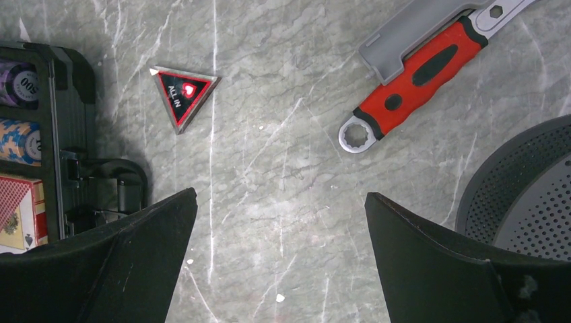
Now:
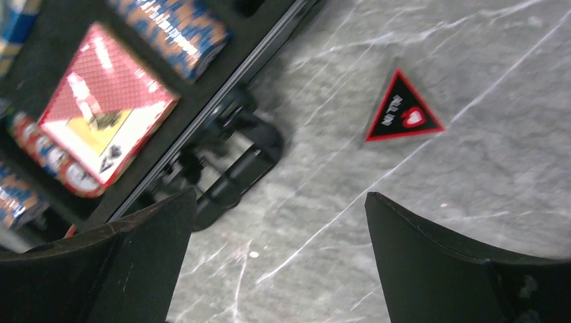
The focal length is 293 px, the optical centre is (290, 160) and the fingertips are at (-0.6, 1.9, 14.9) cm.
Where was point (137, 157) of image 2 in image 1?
[47, 234]
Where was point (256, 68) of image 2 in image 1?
[71, 132]
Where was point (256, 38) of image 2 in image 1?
[49, 115]
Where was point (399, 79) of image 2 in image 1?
[163, 76]
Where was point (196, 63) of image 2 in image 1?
[21, 151]
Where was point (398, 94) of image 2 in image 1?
[169, 84]
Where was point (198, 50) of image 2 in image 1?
[15, 142]
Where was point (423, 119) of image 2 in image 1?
[194, 85]
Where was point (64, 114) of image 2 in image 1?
out of view
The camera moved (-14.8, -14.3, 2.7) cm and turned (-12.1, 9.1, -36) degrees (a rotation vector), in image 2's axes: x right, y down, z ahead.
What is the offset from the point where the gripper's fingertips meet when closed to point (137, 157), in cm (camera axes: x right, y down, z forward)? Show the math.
Match in image 1: (47, 234)
Lens distortion: small
Without the rotation = (47, 234) rotated by (12.1, -9.1, 36) degrees = (-27, -21)
Shift in y = -21 − 157 = -178 px
Pixels from centre = -21 − 160 = -181 px
Depth = (focal length × move down − pixels from centre × move ahead) / shift = (293 × (-14.3) − (-181) × 2.7) / (-178) = (-4189.9 − (-488.7)) / (-178) = -3701.2 / (-178) = 20.8 cm
Right of the camera = (x − centre x) × depth / focal length = (137 − 290) × 20.8 / 293 = -10.9 cm
Down from the camera = (y − centre y) × depth / focal length = (157 − 160) × 20.8 / 293 = -0.2 cm
Offset = (right, down, depth) − fingertips = (-10.9, -0.2, 20.8) − (-0.6, 1.9, 14.9) = (-10.3, -2.1, 5.9) cm
Between the fingers? no
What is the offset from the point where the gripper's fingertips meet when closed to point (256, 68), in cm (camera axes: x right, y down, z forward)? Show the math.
Match in image 1: (71, 132)
Lens distortion: small
Without the rotation = (71, 132) rotated by (12.1, -9.1, 36) degrees = (61, -113)
Shift in x = 61 − 256 = -195 px
Pixels from centre = 61 − 290 = -229 px
Depth = (focal length × move right − pixels from centre × move ahead) / shift = (293 × (-14.8) − (-229) × 2.7) / (-195) = (-4336.4 − (-618.3)) / (-195) = -3718.1 / (-195) = 19.1 cm
Right of the camera = (x − centre x) × depth / focal length = (256 − 290) × 19.1 / 293 = -2.2 cm
Down from the camera = (y − centre y) × depth / focal length = (68 − 160) × 19.1 / 293 = -6.0 cm
Offset = (right, down, depth) − fingertips = (-2.2, -6.0, 19.1) − (-0.6, 1.9, 14.9) = (-1.6, -7.9, 4.2) cm
Between the fingers? no
